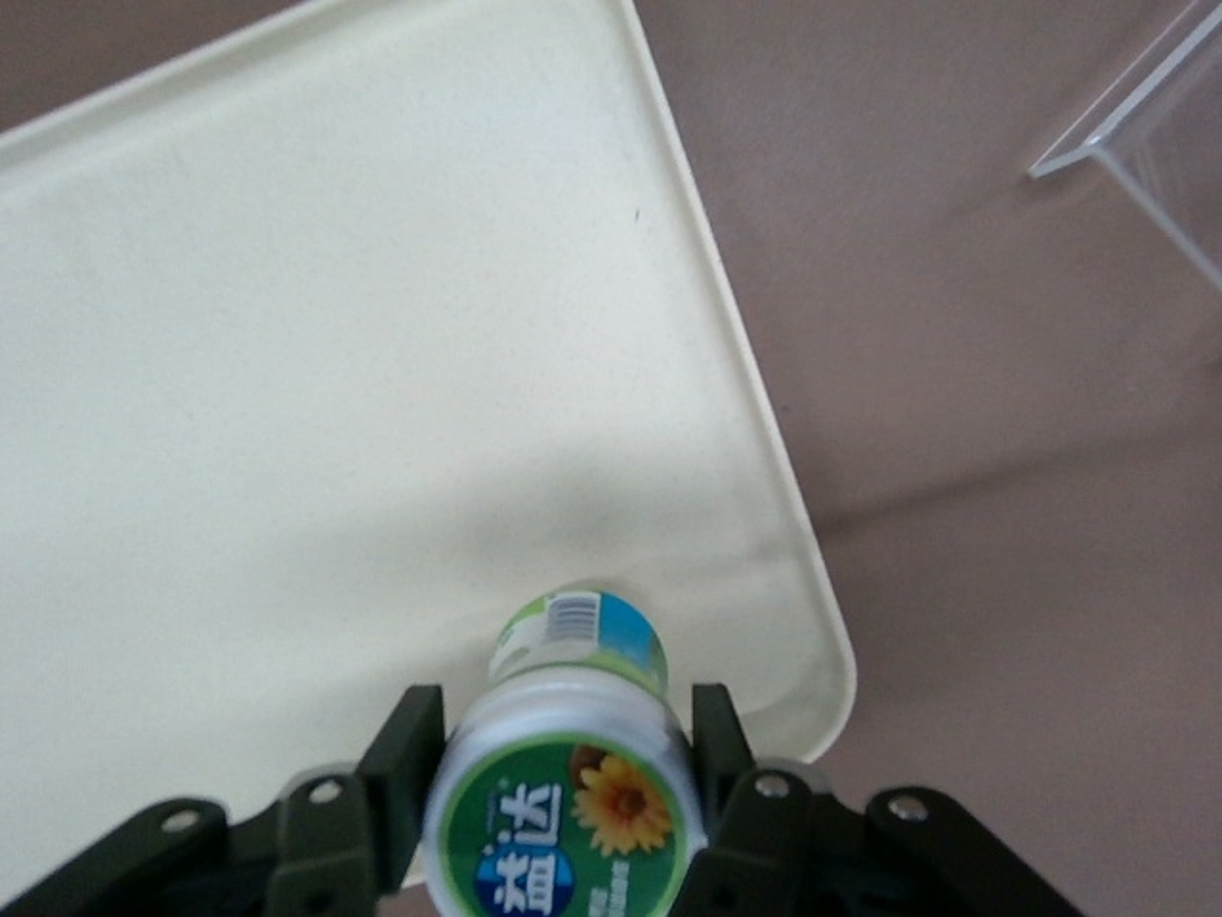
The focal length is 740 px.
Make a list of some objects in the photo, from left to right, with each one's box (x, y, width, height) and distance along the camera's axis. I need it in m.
white tray: [0, 0, 853, 896], 0.232 m
clear plastic container: [424, 590, 281, 327], 0.135 m
clear plastic container: [1029, 0, 193, 290], 0.213 m

